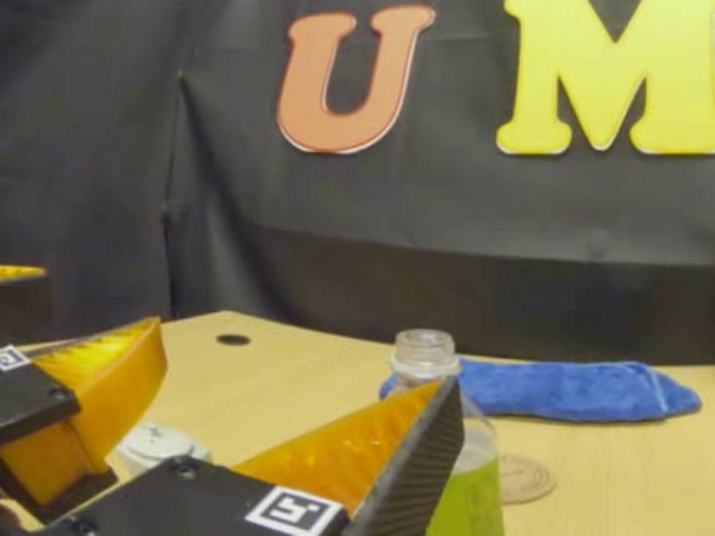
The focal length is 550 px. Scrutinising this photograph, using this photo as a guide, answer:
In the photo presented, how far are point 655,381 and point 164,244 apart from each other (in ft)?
3.181

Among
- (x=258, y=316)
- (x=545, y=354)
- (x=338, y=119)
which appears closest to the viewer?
(x=545, y=354)

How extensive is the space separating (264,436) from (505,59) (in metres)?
0.669

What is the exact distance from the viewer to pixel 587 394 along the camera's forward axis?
564mm

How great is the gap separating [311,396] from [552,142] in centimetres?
50.4

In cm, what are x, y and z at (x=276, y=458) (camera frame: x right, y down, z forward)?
(-2.4, 5.0, 11.9)

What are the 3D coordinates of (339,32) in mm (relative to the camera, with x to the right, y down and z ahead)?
(-62, -477, 918)

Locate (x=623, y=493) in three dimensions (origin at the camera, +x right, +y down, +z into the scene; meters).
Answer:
(0.190, 0.227, 0.378)

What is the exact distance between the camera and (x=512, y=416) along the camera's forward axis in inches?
22.63

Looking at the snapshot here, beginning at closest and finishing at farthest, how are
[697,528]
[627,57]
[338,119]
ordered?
[697,528]
[627,57]
[338,119]

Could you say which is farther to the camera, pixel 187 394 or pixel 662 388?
pixel 187 394

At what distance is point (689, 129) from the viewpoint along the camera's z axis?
0.571m

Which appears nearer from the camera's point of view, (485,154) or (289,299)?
(485,154)

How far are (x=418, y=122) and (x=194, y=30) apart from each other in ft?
2.284

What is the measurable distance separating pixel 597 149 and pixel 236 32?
2.793ft

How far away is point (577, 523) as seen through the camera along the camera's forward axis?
0.348 m

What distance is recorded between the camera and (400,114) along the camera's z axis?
0.832 meters

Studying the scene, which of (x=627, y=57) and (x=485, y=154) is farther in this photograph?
(x=485, y=154)

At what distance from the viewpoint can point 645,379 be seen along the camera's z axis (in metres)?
0.571

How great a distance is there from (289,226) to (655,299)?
0.621 meters

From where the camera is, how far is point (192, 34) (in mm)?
1131

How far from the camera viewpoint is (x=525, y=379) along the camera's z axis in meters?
0.624

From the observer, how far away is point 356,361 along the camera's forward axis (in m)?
0.774
